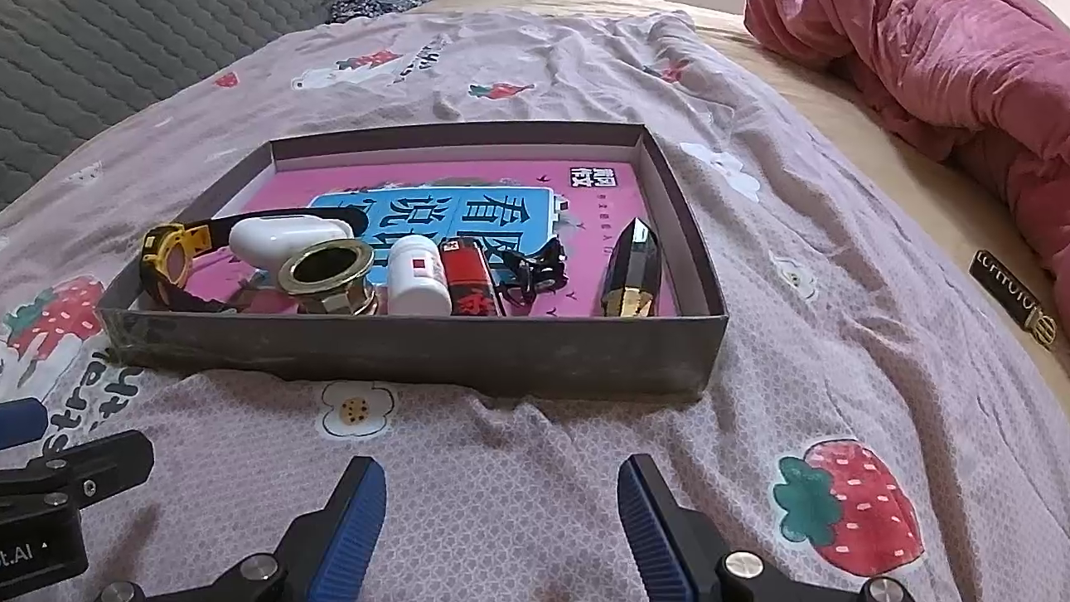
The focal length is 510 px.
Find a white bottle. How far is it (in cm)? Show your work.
Pixel: (415, 273)
Edge pixels: (387, 275), (444, 275)
Size in the image = 444 - 387 = 57 px
Actual size: about 2.5 cm
Depth = focal length * actual size / size in the image = 510 * 2.5 / 57 = 22.4 cm
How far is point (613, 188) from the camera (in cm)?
32.3
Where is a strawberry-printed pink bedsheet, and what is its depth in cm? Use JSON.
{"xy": [875, 426], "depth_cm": 17.5}
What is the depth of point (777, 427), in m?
0.177
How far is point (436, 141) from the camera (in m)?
0.364
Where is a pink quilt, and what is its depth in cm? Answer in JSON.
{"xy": [871, 11], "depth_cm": 51.0}
